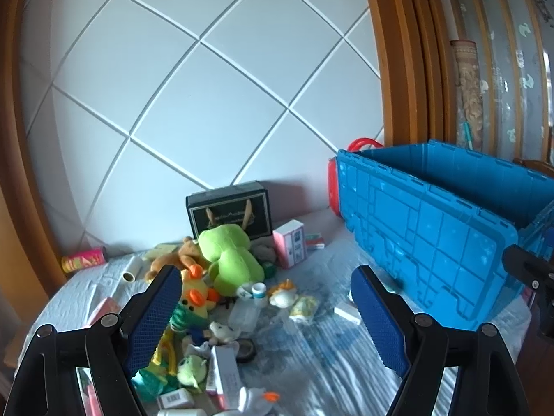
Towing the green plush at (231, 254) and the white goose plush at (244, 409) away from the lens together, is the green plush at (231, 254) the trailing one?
no
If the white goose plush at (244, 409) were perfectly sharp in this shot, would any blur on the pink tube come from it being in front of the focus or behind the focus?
behind the focus
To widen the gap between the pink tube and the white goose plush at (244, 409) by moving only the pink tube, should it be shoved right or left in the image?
left
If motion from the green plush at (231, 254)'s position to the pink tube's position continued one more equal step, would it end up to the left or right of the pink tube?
left
